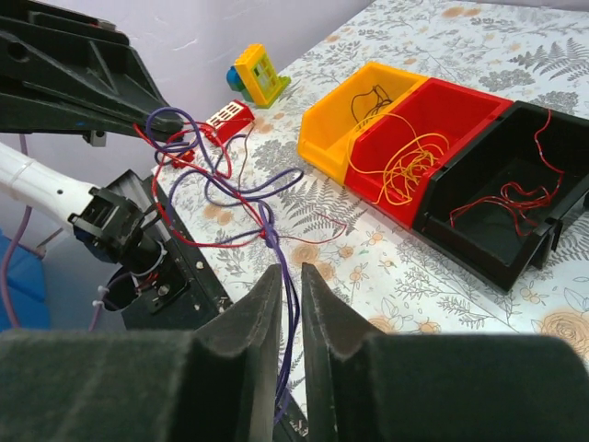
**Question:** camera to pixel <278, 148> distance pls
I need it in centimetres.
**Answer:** 65.4 centimetres

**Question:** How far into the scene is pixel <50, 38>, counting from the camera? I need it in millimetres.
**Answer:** 191 millimetres

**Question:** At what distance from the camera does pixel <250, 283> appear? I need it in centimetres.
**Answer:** 49.1 centimetres

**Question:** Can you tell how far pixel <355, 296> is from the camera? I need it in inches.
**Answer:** 16.5 inches

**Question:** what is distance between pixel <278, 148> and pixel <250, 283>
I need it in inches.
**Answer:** 10.7 inches

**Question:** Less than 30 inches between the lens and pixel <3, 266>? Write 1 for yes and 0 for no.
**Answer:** 1

